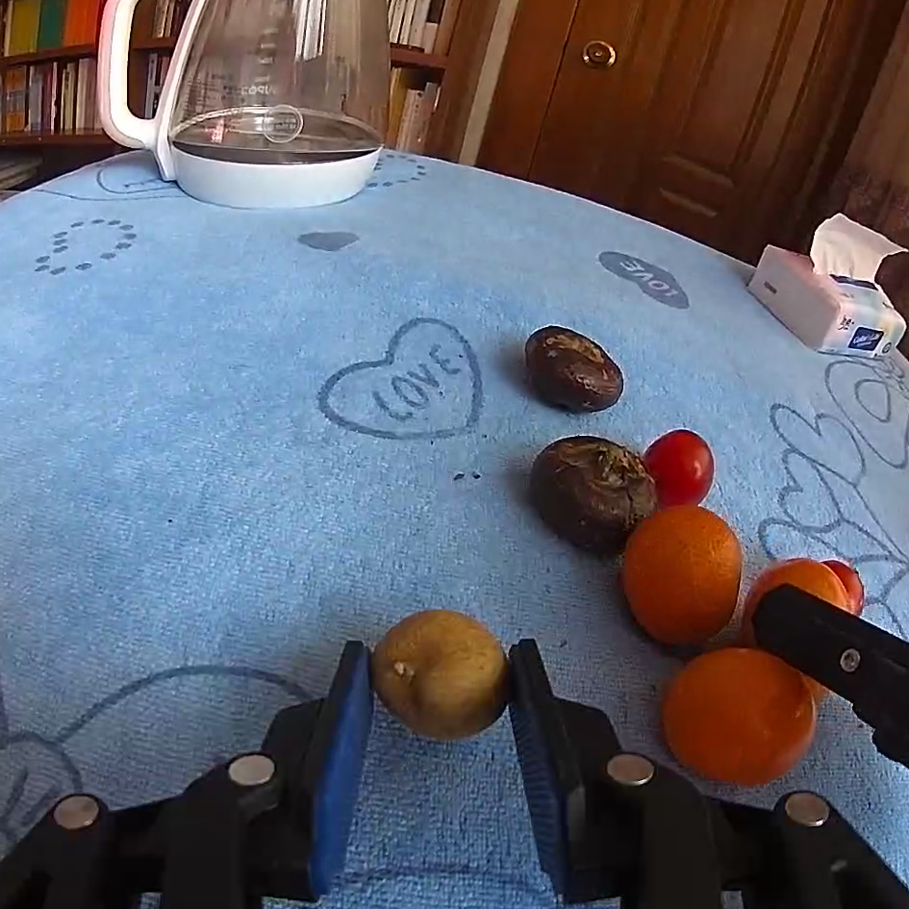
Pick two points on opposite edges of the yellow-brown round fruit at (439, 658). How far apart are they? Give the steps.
Actual size ≈ 2.6 cm
Edge pixels: (439, 610), (439, 741)
Size in pixels = 741 − 610 = 131 px
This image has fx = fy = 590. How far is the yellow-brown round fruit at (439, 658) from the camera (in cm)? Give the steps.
Depth = focal length × actual size / size in pixels = 590 × 2.6 / 131 = 11.7 cm
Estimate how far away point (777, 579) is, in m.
0.150
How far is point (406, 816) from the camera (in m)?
0.115
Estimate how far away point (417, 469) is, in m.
0.190
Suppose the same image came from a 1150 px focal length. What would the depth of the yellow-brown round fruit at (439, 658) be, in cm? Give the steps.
Depth = focal length × actual size / size in pixels = 1150 × 2.6 / 131 = 22.8 cm
